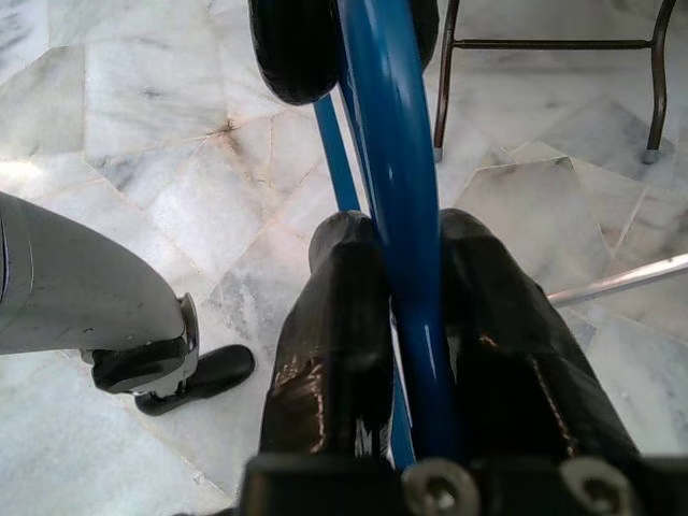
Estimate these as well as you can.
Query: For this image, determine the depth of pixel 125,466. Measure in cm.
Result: 68.4 cm
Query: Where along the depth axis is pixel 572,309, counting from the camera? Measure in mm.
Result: 799 mm
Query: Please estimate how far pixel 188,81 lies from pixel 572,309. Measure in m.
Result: 0.967 m
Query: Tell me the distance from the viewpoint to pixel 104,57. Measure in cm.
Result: 104.0 cm
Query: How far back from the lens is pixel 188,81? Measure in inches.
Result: 39.9 in
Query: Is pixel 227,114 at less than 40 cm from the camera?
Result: no
